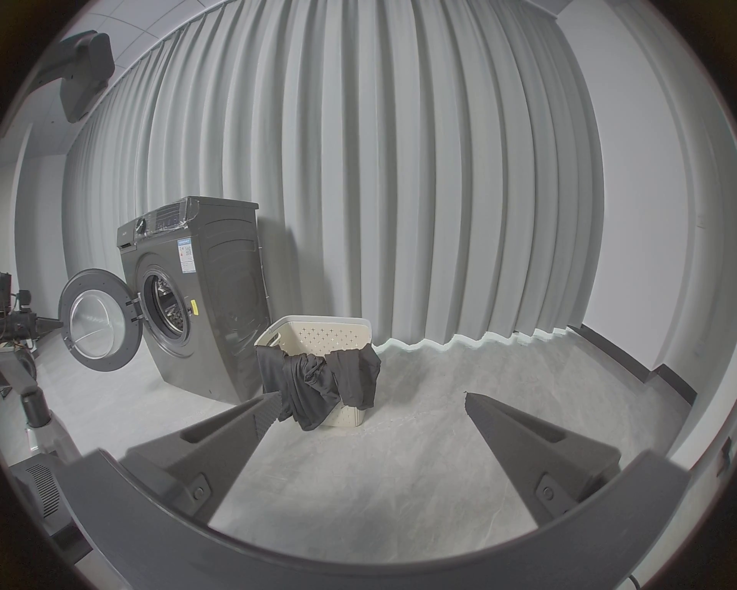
Could you tell me how far apart the surface at (319, 404) and the surface at (243, 370) really are?
1) 83.1 centimeters
2) 167.6 centimeters
3) 41.2 centimeters
3
The surface at (243, 370) is less than 50 centimeters from camera, true?
1) No
2) Yes
1
what is distance of the surface at (319, 404) to the camera
1) 57.0 centimeters
2) 15.1 centimeters
3) 23.5 centimeters
4) 36.6 centimeters
1
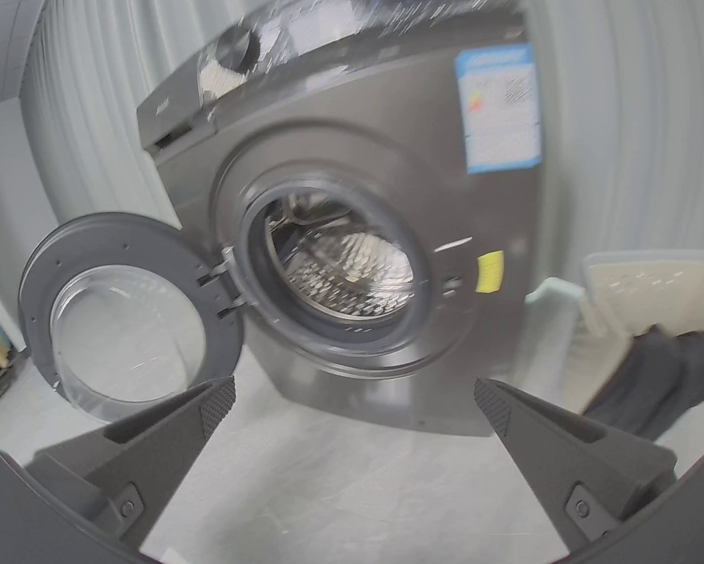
Could you tell me how far apart the surface at (461, 277) and the surface at (387, 230) really are?
1) 16.2 centimeters
2) 11.0 centimeters
2
The surface at (270, 306) is less than 120 centimeters from camera, true?
1) No
2) Yes
2
what is distance of the surface at (387, 230) to the camera
1) 30.8 centimeters
2) 110.4 centimeters
3) 58.3 centimeters
1
